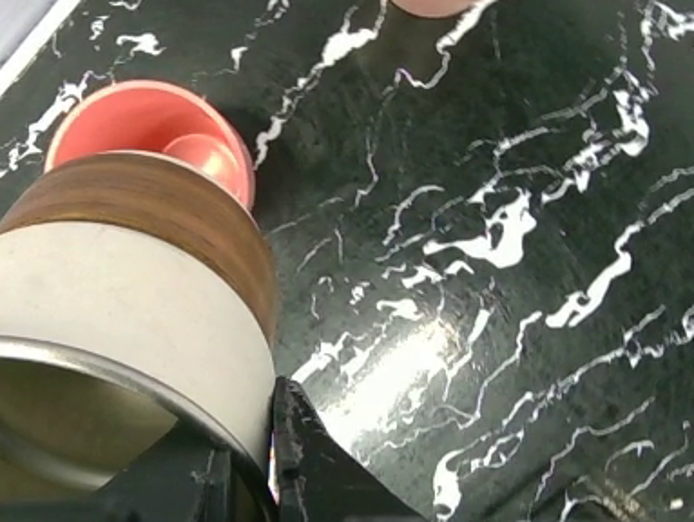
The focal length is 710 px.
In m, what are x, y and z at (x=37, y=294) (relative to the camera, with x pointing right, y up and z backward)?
(-0.045, -0.005, -0.098)

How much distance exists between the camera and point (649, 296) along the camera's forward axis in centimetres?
37.4

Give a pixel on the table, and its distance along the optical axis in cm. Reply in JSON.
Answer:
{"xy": [559, 254], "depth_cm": 37.0}

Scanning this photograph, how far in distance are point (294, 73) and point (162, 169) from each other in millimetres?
235

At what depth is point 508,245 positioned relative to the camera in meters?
0.369

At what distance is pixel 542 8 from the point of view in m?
0.355

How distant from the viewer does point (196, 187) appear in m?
0.135

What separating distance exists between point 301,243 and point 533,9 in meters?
0.159

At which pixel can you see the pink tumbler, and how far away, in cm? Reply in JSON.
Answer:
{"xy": [142, 136], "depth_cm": 30.5}

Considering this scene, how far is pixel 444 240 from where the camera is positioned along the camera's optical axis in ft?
1.210

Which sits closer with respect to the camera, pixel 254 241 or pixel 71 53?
pixel 254 241

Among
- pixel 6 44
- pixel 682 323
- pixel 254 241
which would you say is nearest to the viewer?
pixel 254 241

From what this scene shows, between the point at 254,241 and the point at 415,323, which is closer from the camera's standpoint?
the point at 254,241

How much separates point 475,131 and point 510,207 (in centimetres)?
4.2

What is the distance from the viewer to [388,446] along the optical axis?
383mm

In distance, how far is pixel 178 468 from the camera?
0.291ft

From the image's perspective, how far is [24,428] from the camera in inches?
5.73

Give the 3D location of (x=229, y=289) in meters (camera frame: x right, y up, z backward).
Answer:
(-0.021, -0.005, -0.123)

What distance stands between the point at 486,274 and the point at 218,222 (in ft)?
0.842

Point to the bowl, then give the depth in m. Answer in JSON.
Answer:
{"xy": [87, 309], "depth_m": 0.098}
